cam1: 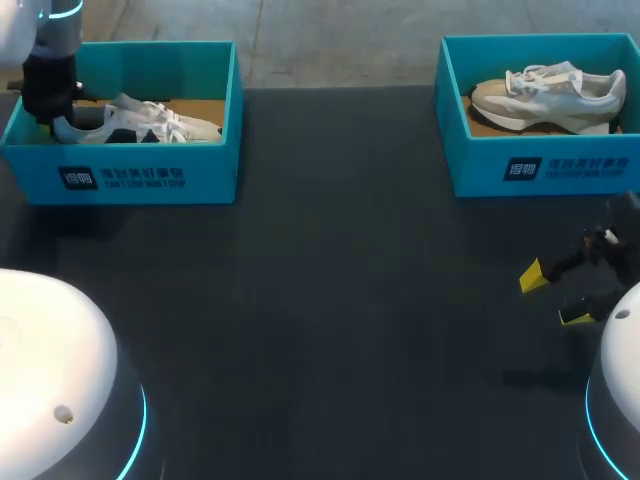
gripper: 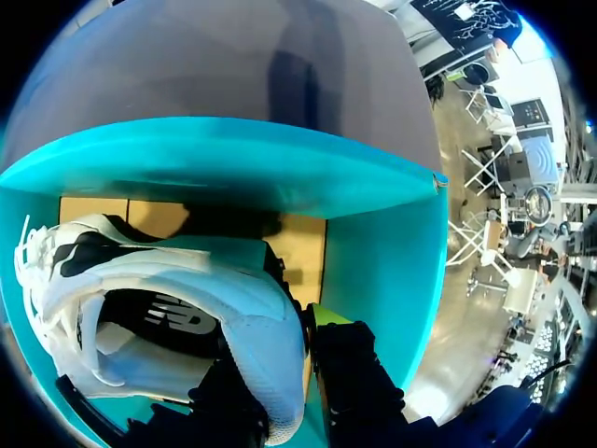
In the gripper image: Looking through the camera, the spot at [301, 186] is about 9.9 cm away.
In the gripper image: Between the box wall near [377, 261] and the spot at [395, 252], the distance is 1.9 cm.
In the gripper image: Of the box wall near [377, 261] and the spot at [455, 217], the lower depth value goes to the box wall near [377, 261].
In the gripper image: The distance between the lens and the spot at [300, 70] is 19.9 cm.
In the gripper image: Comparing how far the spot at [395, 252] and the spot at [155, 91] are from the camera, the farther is the spot at [155, 91].
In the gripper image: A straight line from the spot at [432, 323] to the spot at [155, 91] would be 33.6 cm long.
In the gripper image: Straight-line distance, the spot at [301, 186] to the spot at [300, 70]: 21.1 cm.
